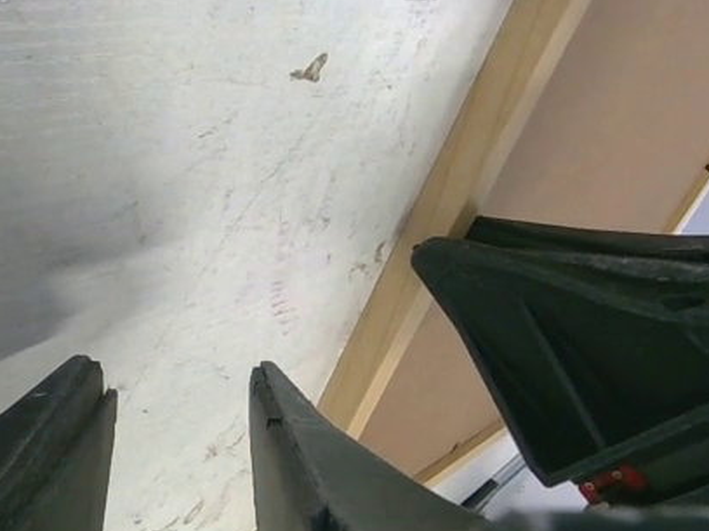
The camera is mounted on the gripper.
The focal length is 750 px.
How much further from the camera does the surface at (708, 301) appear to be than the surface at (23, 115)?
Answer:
~3.4 inches
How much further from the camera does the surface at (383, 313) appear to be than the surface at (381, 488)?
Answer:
~7.4 inches
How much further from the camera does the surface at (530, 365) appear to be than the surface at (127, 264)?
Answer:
~3.2 inches
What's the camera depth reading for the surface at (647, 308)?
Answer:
~8.1 inches
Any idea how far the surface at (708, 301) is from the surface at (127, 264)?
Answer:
~5.4 inches
